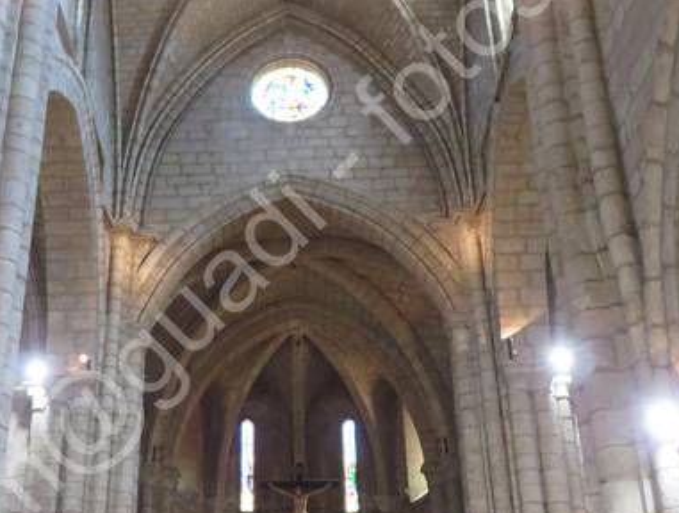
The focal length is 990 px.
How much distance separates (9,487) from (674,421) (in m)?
9.90

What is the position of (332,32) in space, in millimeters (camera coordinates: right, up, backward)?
(-133, 3721, -16522)

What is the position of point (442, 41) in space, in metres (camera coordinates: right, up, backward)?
(1.58, 3.32, -15.47)

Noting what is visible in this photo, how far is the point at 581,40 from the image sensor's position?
25.9 feet

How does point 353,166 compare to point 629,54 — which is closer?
point 629,54

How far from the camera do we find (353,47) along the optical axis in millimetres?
16467

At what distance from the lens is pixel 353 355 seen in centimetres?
2132

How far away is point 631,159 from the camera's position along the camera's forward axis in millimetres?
7084

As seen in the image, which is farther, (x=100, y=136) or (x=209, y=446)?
(x=209, y=446)

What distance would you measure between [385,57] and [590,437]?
1046 centimetres

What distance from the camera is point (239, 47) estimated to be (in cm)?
1645

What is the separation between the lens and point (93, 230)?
1317 centimetres

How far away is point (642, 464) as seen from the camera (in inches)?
256

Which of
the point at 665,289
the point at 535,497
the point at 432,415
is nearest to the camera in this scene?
the point at 665,289

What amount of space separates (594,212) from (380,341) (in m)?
12.6

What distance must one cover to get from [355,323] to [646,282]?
43.8ft

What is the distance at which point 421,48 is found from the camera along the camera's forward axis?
616 inches

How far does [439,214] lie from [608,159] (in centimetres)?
814

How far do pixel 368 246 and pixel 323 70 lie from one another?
330 cm

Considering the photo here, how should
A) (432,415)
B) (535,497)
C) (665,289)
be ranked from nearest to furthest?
1. (665,289)
2. (535,497)
3. (432,415)

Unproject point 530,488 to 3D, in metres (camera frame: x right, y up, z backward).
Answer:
(2.40, -2.94, -12.63)

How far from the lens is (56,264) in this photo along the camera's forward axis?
13.3 metres

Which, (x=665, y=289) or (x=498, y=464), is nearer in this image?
(x=665, y=289)
